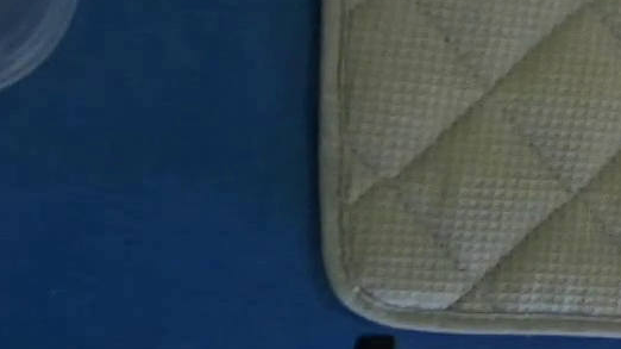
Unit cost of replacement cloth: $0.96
> Compute the depth of the surface at (308, 338) in camera coordinates. In centimeters, please.
It's about 34.2 centimetres away.
> Estimate the distance that separates the quilted pot holder near (585, 76) and the surface at (585, 138). In centimeters, please.
Looks like 2.4 centimetres.
> I'd like the distance from the camera to the surface at (585, 138). In centimeters, please.
Roughly 33.1 centimetres.
> The quilted pot holder near (585, 76) — depth in centimeters?
32.9 centimetres, roughly.
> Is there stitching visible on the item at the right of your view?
Yes, lines of stitching cross it diagonally.
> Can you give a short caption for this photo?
Quilted pad on a blue surface
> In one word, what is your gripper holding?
Nothing
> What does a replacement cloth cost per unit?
$0.96
